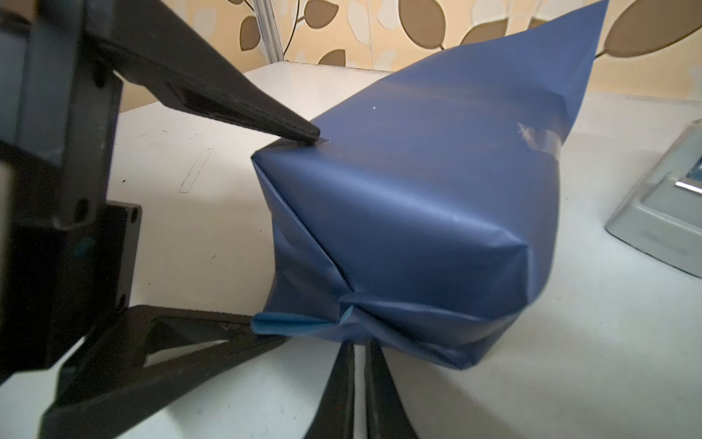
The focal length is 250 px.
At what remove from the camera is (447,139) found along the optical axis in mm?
113

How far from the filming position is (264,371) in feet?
0.409

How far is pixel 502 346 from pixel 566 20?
0.649 feet

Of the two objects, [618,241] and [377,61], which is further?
[377,61]

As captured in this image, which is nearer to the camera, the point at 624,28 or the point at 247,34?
the point at 624,28

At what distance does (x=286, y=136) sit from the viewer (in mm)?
118

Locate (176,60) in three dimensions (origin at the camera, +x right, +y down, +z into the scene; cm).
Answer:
(-5.8, -4.6, 7.8)

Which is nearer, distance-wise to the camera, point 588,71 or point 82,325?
point 82,325

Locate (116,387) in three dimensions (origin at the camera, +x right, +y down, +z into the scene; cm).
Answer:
(-8.0, 5.3, 8.0)

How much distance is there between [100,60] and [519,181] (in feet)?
0.459

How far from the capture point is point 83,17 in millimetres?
65

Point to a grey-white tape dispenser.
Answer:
(664, 220)

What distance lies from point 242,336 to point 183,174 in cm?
23.0

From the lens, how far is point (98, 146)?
79 mm

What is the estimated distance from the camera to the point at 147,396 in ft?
0.279

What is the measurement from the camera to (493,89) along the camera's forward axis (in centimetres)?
15.8

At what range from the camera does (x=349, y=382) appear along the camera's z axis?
0.232ft

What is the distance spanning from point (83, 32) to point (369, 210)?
93 mm
